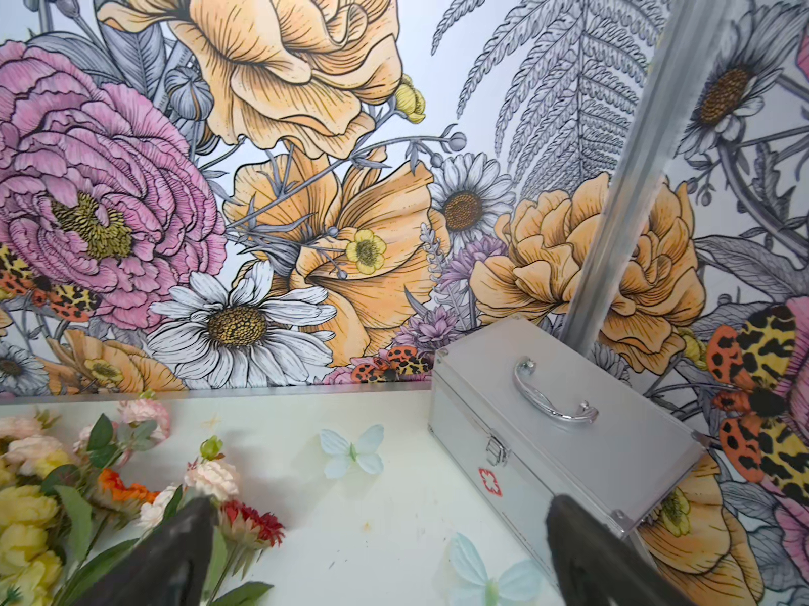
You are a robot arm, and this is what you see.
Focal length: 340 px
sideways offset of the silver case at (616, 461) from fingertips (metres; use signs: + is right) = 0.226
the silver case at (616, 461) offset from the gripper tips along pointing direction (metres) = 0.174
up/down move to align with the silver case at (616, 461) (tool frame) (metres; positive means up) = -0.175
